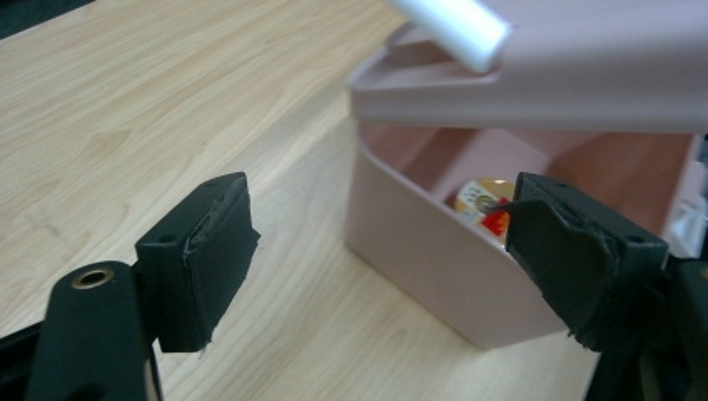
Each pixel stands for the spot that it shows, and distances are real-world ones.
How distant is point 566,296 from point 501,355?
0.690ft

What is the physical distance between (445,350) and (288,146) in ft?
0.702

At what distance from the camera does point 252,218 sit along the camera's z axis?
0.964ft

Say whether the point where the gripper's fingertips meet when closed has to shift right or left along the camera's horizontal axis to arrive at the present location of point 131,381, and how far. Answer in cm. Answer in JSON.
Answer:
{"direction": "left", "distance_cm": 3.5}

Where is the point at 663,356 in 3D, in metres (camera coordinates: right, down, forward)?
(0.055, 0.028, 0.064)

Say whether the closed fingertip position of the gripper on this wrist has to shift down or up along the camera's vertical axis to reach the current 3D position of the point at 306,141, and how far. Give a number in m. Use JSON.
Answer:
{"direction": "up", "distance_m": 0.051}

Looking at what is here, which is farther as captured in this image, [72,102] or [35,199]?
[72,102]

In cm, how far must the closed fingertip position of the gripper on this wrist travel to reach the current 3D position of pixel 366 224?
13.0

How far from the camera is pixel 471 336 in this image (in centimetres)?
25.5

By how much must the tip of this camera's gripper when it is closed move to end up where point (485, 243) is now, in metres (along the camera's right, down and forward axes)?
(0.056, 0.024, 0.060)

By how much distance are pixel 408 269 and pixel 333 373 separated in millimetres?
86

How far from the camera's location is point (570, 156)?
344 mm

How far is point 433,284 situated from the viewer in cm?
23.4

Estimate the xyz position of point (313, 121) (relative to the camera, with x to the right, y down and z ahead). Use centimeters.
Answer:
(-4.0, -7.7, 35.1)

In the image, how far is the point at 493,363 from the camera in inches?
10.12

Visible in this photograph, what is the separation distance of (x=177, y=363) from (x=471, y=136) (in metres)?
0.314

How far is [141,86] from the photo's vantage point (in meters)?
0.350

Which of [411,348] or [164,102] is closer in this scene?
[411,348]

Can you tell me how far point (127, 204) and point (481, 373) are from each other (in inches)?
11.68

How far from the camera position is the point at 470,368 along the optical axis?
25.4cm

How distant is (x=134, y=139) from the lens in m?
0.318

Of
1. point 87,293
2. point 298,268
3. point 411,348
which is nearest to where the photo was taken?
point 87,293

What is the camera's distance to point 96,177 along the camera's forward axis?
296 millimetres

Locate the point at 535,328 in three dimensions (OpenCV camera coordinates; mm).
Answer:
(99, 70, 198)

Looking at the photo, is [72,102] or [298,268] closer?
[298,268]

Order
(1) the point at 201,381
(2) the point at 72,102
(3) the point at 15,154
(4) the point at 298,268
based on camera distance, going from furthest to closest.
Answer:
(2) the point at 72,102, (3) the point at 15,154, (4) the point at 298,268, (1) the point at 201,381

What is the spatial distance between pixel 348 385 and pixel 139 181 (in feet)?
0.755
